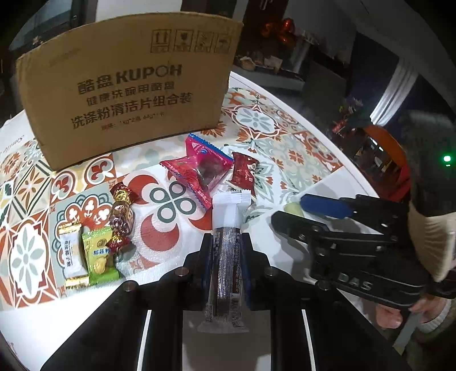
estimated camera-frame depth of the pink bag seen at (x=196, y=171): 0.141 metres
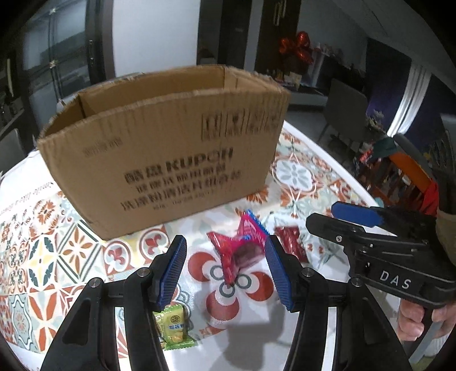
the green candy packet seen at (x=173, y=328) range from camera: 0.120 metres
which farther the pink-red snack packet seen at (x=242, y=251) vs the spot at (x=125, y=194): The pink-red snack packet seen at (x=242, y=251)
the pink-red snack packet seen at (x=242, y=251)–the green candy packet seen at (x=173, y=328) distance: 0.103 metres
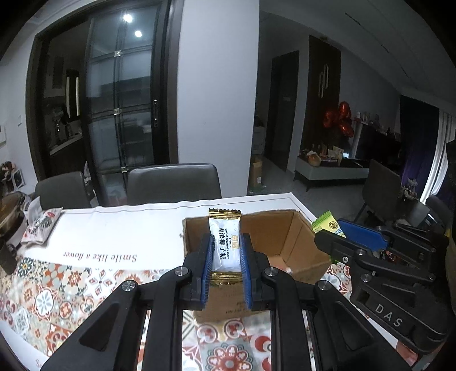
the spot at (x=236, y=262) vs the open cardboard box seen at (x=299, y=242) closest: The spot at (x=236, y=262)
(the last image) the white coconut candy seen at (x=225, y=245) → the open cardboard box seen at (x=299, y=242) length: 0.276 metres
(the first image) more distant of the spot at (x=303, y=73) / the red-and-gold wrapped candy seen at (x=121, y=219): The spot at (x=303, y=73)
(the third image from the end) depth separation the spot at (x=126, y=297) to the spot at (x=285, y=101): 2.229 metres
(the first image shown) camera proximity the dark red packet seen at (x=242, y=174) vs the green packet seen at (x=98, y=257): The green packet
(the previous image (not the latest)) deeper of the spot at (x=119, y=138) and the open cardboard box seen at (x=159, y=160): The open cardboard box seen at (x=159, y=160)
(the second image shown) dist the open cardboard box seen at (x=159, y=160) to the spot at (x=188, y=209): 0.086 metres
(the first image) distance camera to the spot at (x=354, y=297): 0.129 metres
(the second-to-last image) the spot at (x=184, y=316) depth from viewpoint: 0.136 metres
